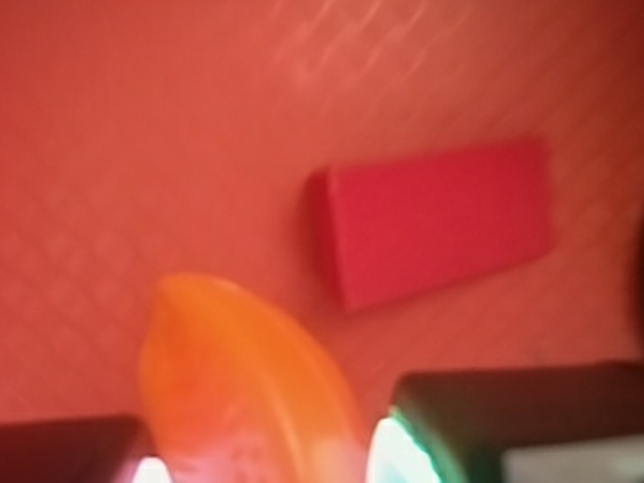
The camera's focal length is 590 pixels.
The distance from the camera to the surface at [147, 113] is 5.5 in.
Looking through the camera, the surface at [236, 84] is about 5.6 in away.
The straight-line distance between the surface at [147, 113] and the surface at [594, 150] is 4.5 in.
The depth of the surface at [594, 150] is 6.1 in.
